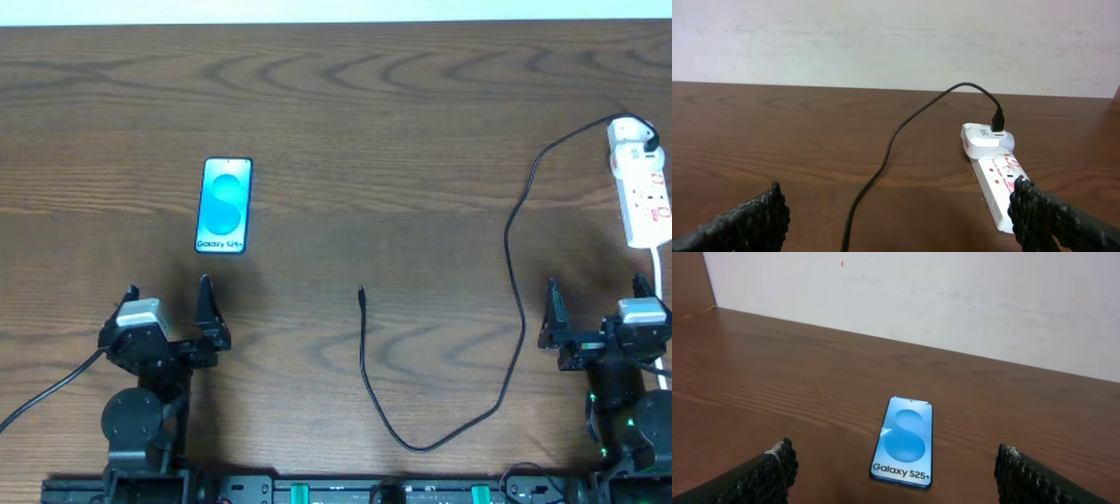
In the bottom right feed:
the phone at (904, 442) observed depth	31.0 cm.
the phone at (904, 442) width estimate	7.2 cm.
